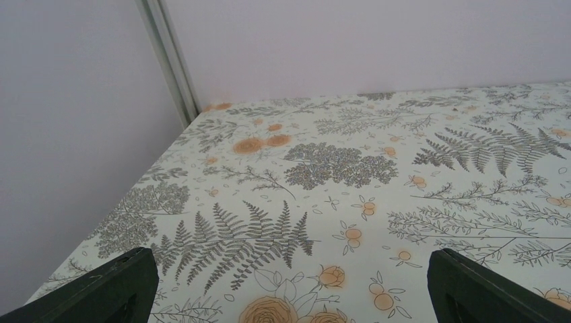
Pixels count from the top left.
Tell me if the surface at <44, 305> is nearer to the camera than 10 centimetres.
yes
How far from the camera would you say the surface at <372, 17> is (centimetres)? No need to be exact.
41 centimetres.
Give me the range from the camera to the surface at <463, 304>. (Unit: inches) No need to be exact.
3 inches, roughly.
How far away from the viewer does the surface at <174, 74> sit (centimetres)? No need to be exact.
Somewhere near 49 centimetres.
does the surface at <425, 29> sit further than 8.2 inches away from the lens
yes
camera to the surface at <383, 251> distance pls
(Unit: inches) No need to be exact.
It's 9 inches away.
